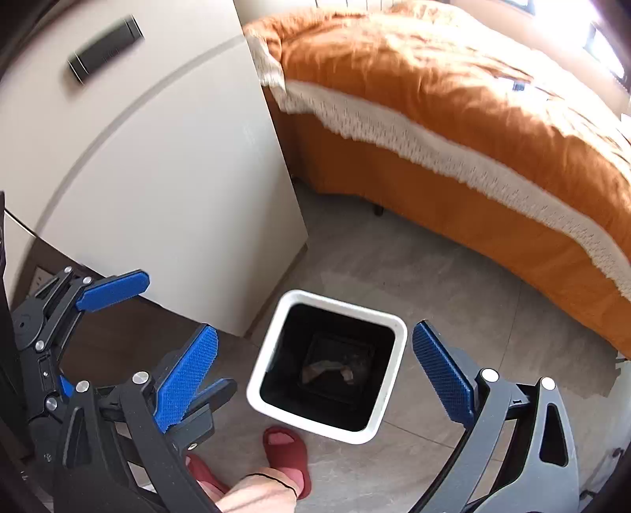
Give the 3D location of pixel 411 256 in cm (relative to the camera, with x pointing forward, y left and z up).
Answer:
(68.6, -29.0, 0.9)

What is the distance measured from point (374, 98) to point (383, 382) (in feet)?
1.503

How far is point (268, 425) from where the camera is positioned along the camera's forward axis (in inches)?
21.13

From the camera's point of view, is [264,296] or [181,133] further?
[264,296]

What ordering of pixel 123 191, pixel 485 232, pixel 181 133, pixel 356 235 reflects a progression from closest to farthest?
pixel 123 191 → pixel 181 133 → pixel 485 232 → pixel 356 235

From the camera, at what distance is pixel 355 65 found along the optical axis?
0.326 m

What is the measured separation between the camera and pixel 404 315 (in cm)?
61.8

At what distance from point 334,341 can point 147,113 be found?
552mm

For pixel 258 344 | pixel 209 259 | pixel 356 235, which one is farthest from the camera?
pixel 356 235

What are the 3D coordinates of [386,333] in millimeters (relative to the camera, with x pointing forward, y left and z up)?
(376, -119, -122)

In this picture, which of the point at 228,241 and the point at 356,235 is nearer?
the point at 228,241

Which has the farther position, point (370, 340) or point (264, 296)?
point (264, 296)

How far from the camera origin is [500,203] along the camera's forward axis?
358mm

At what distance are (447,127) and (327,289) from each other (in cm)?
51.3

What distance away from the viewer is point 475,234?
1.592ft

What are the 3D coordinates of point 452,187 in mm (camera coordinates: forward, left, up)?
(411, -273, 144)

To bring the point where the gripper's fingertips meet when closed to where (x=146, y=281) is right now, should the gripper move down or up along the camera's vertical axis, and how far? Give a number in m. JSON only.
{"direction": "up", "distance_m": 0.020}

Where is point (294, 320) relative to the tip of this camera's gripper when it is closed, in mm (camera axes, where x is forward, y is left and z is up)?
(282, 37, -69)

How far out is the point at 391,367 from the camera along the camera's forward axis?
1.027 feet

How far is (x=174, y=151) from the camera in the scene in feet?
0.718

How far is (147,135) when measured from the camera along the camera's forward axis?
0.179m

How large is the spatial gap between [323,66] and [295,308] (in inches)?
17.69

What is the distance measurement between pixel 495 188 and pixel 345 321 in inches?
14.60

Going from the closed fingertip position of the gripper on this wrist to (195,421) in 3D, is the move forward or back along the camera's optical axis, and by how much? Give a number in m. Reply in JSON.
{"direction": "back", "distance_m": 0.051}

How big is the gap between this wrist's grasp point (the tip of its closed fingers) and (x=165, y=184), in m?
0.235

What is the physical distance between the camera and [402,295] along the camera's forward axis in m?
0.643

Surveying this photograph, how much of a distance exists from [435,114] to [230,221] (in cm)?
38.0
